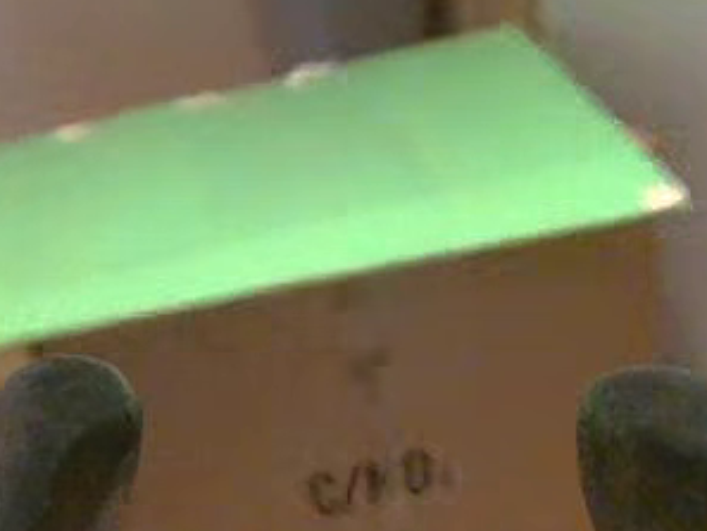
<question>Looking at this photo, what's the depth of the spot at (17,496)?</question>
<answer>Approximately 2.7in.</answer>
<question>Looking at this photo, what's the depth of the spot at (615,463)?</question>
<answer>Approximately 3.6in.</answer>
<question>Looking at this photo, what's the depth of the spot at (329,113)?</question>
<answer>Approximately 35.6in.</answer>
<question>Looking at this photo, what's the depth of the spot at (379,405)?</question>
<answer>Approximately 30.7in.</answer>
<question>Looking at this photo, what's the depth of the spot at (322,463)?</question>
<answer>Approximately 31.6in.</answer>
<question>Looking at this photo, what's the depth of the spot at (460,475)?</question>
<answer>Approximately 33.0in.</answer>
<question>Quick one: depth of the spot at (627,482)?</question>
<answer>Approximately 3.5in.</answer>
